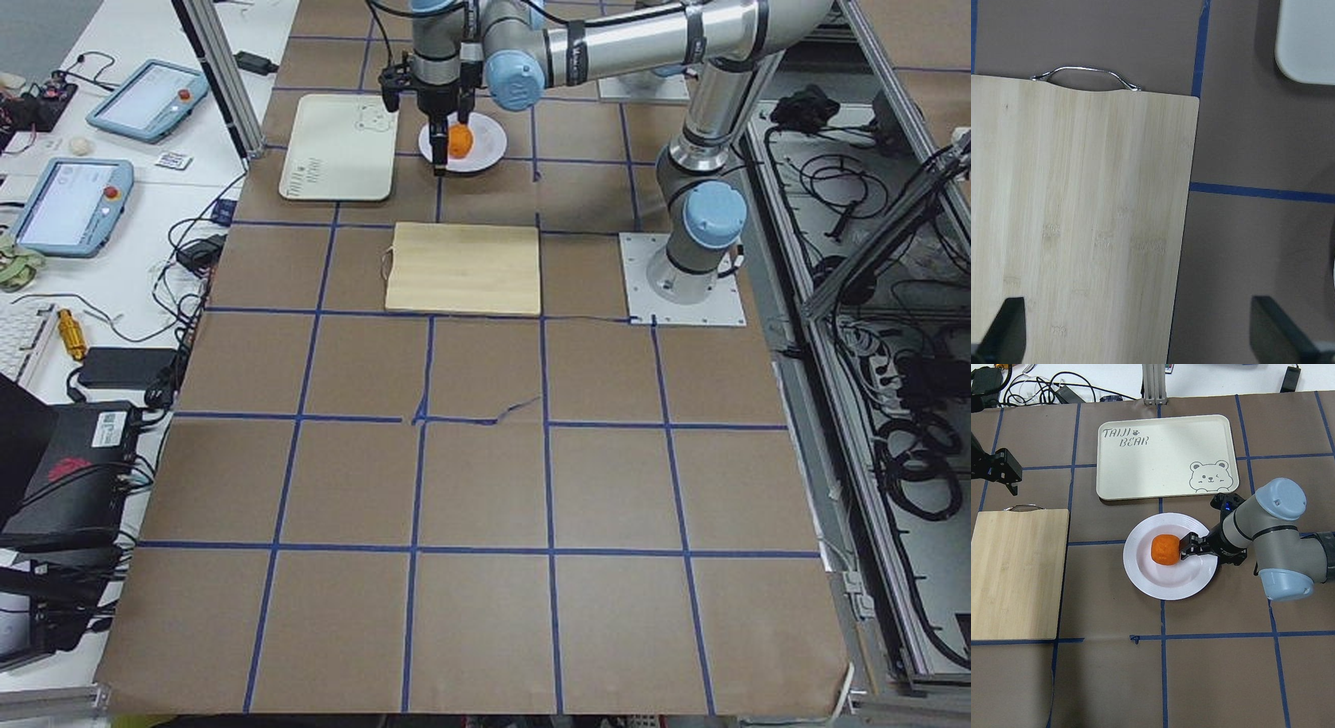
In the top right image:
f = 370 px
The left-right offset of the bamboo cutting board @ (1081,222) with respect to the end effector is 4.1 centimetres to the left.
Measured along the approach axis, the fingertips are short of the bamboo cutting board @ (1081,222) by 23.8 centimetres.
